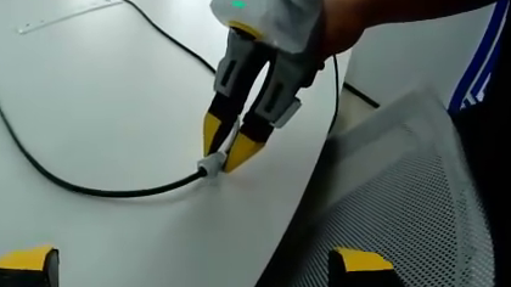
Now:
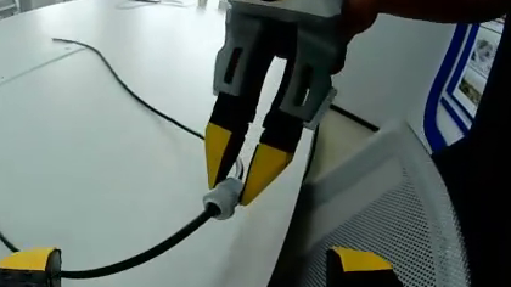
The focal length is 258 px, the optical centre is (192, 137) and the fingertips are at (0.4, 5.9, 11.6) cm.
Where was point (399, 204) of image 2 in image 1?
[421, 166]
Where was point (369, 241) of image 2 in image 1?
[390, 202]
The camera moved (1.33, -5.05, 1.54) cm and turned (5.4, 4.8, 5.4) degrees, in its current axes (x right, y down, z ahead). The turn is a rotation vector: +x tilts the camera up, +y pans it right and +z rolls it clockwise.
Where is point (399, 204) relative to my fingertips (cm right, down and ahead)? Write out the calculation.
Same point in image 1: (421, 166)
Lens distortion: too large to triangulate
Depth ≈ 20.4 cm
Right of the camera ≈ 22.2 cm
Down from the camera ≈ 7.2 cm
From the fingertips = (right, down, depth) − fingertips = (22.2, 7.2, 20.4) − (0.4, 5.9, 11.6) = (21.8, 1.3, 8.8) cm
Would the fingertips close on that exact spot? no
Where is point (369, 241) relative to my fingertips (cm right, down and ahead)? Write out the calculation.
Same point in image 1: (390, 202)
Lens distortion: too large to triangulate
Depth ≈ 21.5 cm
Right of the camera ≈ 19.1 cm
Down from the camera ≈ 11.2 cm
From the fingertips = (right, down, depth) − fingertips = (19.1, 11.2, 21.5) − (0.4, 5.9, 11.6) = (18.7, 5.3, 9.9) cm
Would the fingertips close on that exact spot? no
